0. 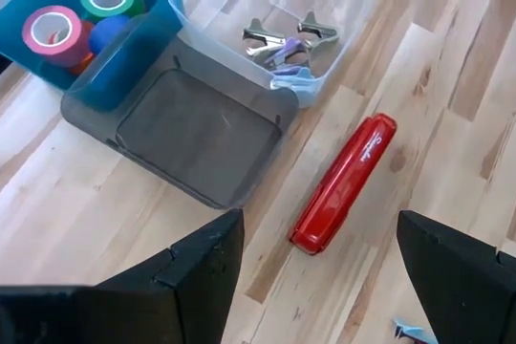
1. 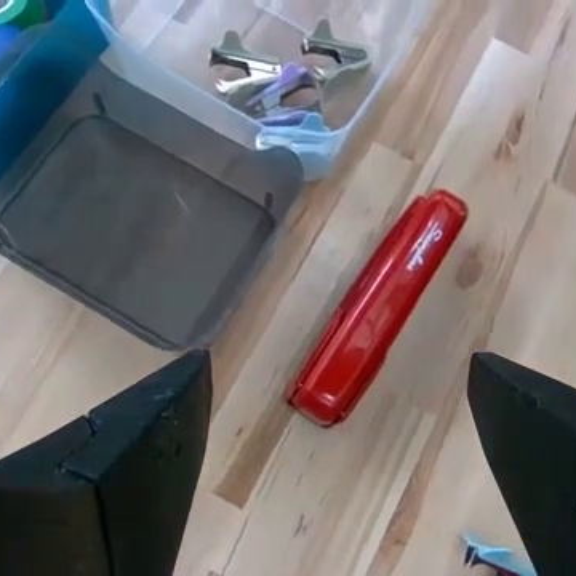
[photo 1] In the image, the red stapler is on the right.
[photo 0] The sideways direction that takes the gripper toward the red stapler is right.
